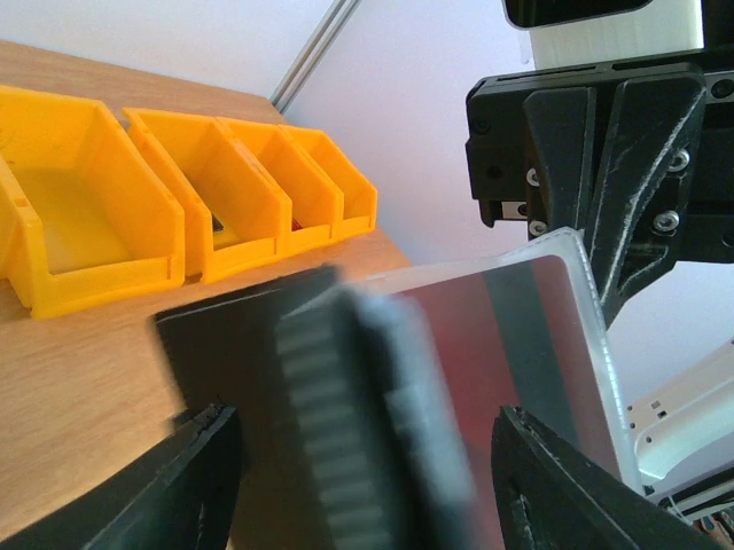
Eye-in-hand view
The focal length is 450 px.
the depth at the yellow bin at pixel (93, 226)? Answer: Approx. 0.403 m.
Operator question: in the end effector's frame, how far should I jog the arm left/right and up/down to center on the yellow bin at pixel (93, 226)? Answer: 0.250 m to the left and 0.067 m down.
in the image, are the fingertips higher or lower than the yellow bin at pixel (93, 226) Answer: Lower.
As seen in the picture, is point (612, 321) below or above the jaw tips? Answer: Above.
